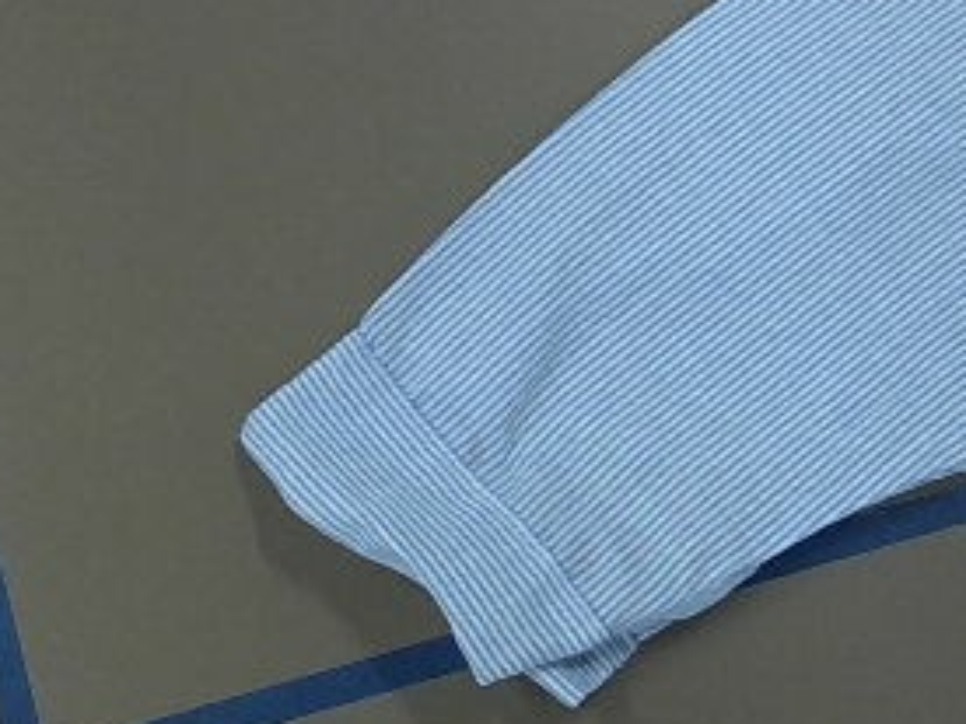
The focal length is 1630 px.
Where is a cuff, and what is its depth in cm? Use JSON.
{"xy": [344, 442], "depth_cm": 43.6}
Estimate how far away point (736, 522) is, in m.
0.44
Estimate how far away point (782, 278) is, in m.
0.45
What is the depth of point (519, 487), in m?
0.44
